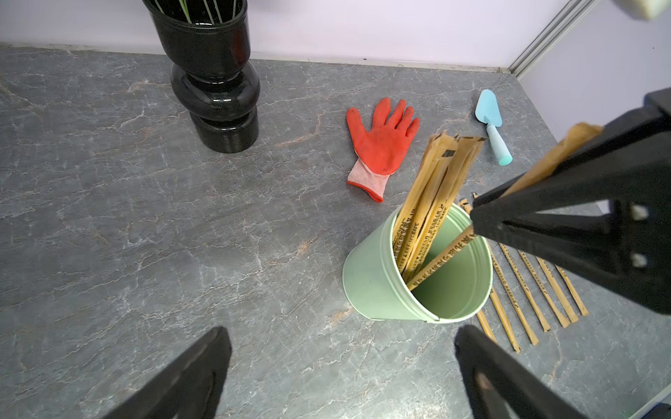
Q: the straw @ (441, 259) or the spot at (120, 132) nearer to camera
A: The straw @ (441, 259) is closer.
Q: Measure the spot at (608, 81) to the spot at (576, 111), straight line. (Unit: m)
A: About 0.070 m apart.
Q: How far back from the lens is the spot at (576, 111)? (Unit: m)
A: 0.572 m, roughly.
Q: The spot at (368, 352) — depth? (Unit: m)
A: The camera is 0.307 m from the spot at (368, 352).
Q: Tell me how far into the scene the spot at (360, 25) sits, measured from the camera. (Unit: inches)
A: About 19.2 in.
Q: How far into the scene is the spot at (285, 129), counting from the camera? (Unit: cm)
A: 41.2 cm.
